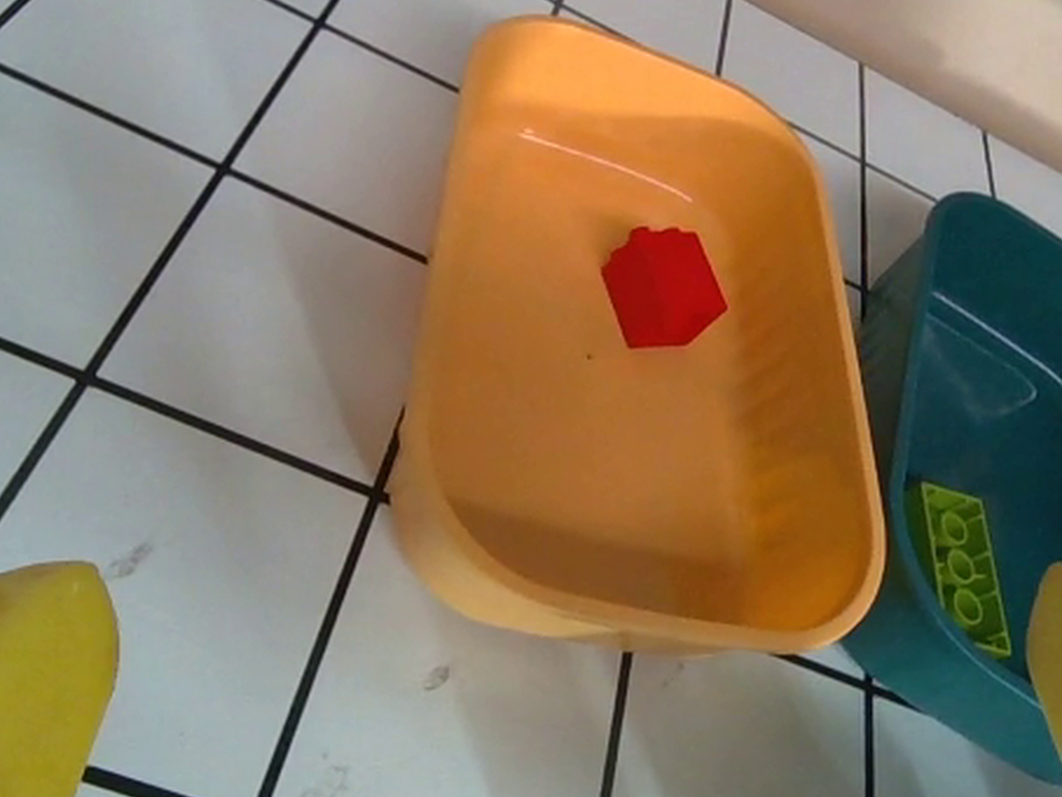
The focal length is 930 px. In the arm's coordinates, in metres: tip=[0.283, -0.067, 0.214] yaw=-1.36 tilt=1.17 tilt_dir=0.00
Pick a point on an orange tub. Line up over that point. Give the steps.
Orange tub: at (600, 489)
Going straight down, the gripper lands: below the picture
Error right in the picture ≈ 0.108 m
Error up in the picture ≈ 0.115 m
Picture right, in the arm's axes = (cos(yaw), sin(yaw)) = (cos(-1.36), sin(-1.36)) = (0.209, -0.978)
Picture up, in the arm's axes = (-sin(yaw), cos(yaw)) = (0.978, 0.209)
Move = error right · picture right + error up · picture up = 0.108 · (0.209, -0.978) + 0.115 · (0.978, 0.209) = (0.135, -0.082) m
New position = tip + move = (0.283, -0.067) + (0.135, -0.082) = (0.418, -0.149) m
Distance to move = √(0.135² + (-0.082)²) = 0.158 m
Already lined up (within 0.02 m)? 0.158 ≥ 0.02, so no
